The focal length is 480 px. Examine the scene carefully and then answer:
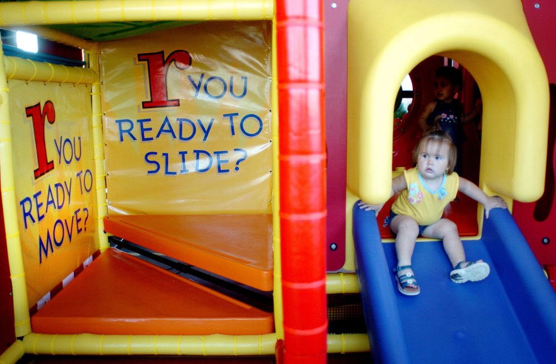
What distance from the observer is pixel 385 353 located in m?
1.74

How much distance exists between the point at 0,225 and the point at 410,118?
241cm

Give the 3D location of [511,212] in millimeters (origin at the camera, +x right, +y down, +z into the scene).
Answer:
(1175, 154, 2423)

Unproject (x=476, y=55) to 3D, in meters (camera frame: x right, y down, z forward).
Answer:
(0.87, -0.55, 2.11)

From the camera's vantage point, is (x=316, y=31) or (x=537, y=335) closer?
(x=316, y=31)

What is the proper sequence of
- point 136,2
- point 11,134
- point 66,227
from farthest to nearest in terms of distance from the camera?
point 66,227 > point 11,134 > point 136,2

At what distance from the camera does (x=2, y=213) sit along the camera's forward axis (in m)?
2.00

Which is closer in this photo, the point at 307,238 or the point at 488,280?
the point at 307,238

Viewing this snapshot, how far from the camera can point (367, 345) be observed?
2305mm

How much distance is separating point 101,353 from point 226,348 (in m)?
0.56

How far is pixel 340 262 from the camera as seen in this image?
2.42m

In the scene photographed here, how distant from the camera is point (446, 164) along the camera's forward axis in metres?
2.22

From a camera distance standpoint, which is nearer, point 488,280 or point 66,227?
point 488,280

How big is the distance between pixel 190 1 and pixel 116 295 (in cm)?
151

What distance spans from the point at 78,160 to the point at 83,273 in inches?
25.7

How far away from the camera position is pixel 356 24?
2124 mm

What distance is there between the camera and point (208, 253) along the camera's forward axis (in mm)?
2387

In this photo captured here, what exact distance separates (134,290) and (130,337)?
0.38m

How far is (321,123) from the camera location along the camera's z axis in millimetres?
1514

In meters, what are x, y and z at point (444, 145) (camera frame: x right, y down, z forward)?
(0.75, -0.16, 2.17)

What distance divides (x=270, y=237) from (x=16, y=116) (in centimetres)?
136

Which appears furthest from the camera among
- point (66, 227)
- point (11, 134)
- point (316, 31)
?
point (66, 227)

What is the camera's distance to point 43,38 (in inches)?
96.5
